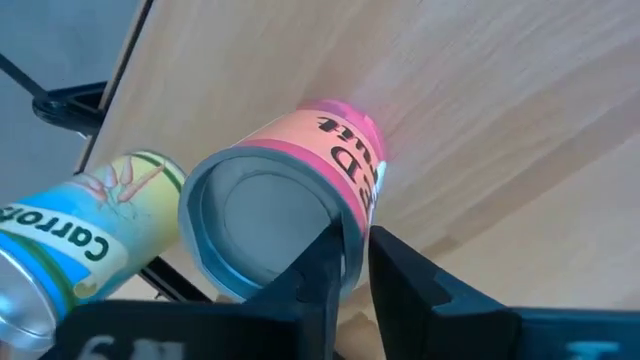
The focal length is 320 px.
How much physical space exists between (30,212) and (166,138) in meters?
0.082

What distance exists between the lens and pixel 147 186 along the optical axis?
19.0 cm

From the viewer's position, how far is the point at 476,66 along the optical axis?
144 mm

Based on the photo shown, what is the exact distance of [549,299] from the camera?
228 millimetres

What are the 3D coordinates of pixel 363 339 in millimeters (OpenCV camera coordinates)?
(37, 143, 293)

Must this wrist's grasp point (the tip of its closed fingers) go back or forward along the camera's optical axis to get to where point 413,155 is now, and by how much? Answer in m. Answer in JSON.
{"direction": "forward", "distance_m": 0.059}

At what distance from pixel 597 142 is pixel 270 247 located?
0.191 metres

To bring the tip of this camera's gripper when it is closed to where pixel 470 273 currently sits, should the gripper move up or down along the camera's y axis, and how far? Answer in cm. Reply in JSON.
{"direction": "down", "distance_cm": 4.8}

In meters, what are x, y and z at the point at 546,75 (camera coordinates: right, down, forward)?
(0.097, -0.047, 0.139)

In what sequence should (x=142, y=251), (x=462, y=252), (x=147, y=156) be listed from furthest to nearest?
(x=462, y=252) → (x=147, y=156) → (x=142, y=251)

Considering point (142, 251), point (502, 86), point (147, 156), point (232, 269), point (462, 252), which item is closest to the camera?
point (232, 269)

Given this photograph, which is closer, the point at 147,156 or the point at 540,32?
the point at 540,32

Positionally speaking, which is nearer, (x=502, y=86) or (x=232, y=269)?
(x=232, y=269)

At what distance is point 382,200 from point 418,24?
9.1 cm

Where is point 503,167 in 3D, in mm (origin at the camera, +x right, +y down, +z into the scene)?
(90, -8, 160)

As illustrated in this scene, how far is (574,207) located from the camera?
19.9cm

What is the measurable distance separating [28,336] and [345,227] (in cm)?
16.0

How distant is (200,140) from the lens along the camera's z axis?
0.201 meters

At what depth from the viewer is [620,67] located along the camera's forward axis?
0.431 ft

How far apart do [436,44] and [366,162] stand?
0.067 meters

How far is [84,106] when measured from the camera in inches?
9.25

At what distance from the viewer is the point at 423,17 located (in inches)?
5.59

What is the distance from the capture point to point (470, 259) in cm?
23.2

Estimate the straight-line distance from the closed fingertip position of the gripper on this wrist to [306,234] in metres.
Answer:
0.016

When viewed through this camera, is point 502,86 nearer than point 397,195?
Yes

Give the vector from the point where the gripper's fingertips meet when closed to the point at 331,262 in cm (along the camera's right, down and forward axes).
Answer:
(-0.8, 0.0, -3.3)

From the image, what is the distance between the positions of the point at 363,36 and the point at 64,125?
0.227 metres
